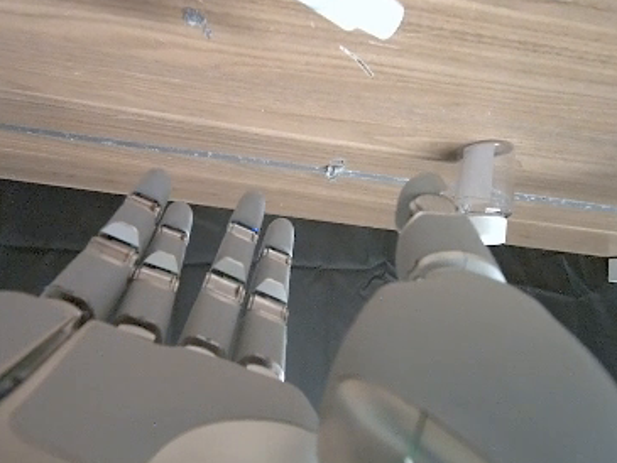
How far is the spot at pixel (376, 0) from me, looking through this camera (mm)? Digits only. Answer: 184
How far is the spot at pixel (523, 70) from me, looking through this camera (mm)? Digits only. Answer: 263
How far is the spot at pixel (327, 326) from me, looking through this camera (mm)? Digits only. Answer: 700
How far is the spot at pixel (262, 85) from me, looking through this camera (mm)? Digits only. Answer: 281
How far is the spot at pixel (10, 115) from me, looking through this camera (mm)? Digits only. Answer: 342
